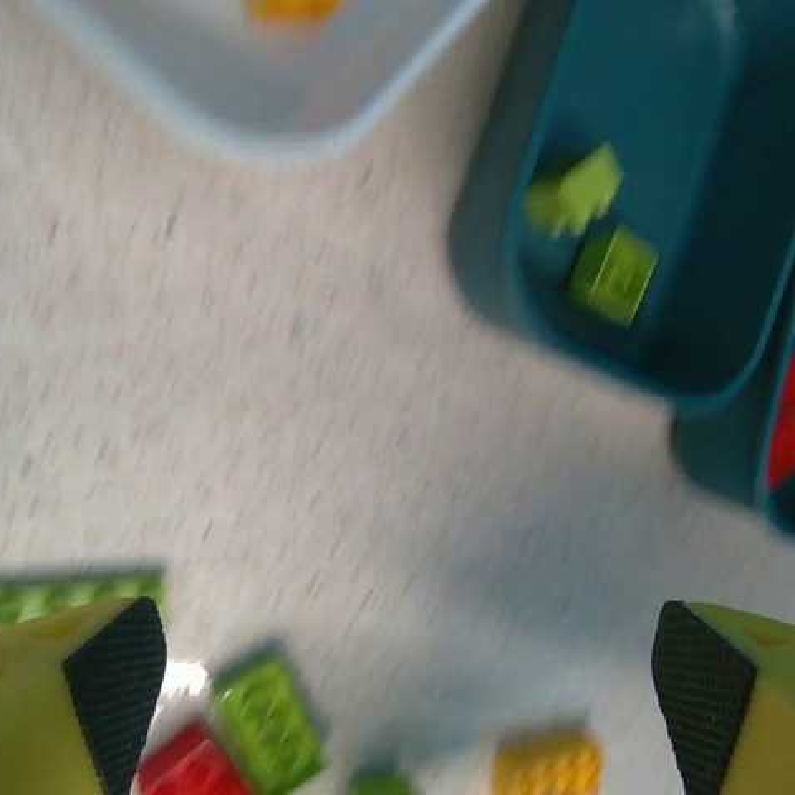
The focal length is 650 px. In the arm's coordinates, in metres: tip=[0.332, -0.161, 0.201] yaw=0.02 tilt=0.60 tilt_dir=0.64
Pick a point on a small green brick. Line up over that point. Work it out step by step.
Small green brick: at (269, 729)
Spot straight below the gripper: (182, 425)
Gap right in the image: about 0.029 m
Gap up in the image: about -0.139 m
Image right, in the arm's axes = (cos(yaw), sin(yaw)) = (cos(0.02), sin(0.02)) = (1.000, 0.020)
Image up, in the arm's axes = (-sin(yaw), cos(yaw)) = (-0.020, 1.000)
Move = gap right * image right + gap up * image up = 0.029 * (1.000, 0.020) + (-0.139) * (-0.020, 1.000) = (0.032, -0.138) m
New position = tip + move = (0.332, -0.161) + (0.032, -0.138) = (0.364, -0.299) m
Distance to move = sqrt(0.032^2 + (-0.138)^2) = 0.142 m
Lined up before the move (within 0.02 m)? 0.142 >= 0.02, so no
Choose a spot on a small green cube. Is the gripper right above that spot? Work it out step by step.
Small green cube: at (615, 265)
Spot straight below the gripper: (182, 425)
Gap right in the image: about 0.202 m
Gap up in the image: about 0.067 m
Image right, in the arm's axes = (cos(yaw), sin(yaw)) = (cos(0.02), sin(0.02)) = (1.000, 0.020)
Image up, in the arm's axes = (-sin(yaw), cos(yaw)) = (-0.020, 1.000)
Move = gap right * image right + gap up * image up = 0.202 * (1.000, 0.020) + 0.067 * (-0.020, 1.000) = (0.201, 0.071) m
New position = tip + move = (0.332, -0.161) + (0.201, 0.071) = (0.533, -0.090) m
Distance to move = sqrt(0.201^2 + 0.071^2) = 0.213 m
Lined up (within 0.02 m)? 0.213 >= 0.02, so no
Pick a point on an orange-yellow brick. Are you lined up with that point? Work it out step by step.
Orange-yellow brick: at (555, 762)
Spot straight below the gripper: (182, 425)
Gap right in the image: about 0.184 m
Gap up in the image: about -0.201 m
Image right, in the arm's axes = (cos(yaw), sin(yaw)) = (cos(0.02), sin(0.02)) = (1.000, 0.020)
Image up, in the arm's axes = (-sin(yaw), cos(yaw)) = (-0.020, 1.000)
Move = gap right * image right + gap up * image up = 0.184 * (1.000, 0.020) + (-0.201) * (-0.020, 1.000) = (0.188, -0.197) m
New position = tip + move = (0.332, -0.161) + (0.188, -0.197) = (0.520, -0.358) m
Distance to move = sqrt(0.188^2 + (-0.197)^2) = 0.272 m
Lined up (within 0.02 m)? 0.272 >= 0.02, so no
